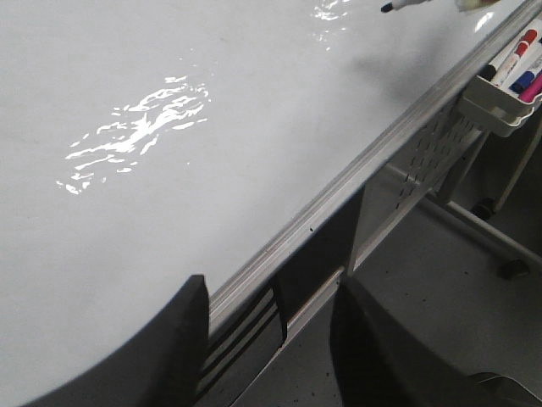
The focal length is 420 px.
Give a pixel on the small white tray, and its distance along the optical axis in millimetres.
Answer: (500, 105), 547 millimetres
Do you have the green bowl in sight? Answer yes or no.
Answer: No
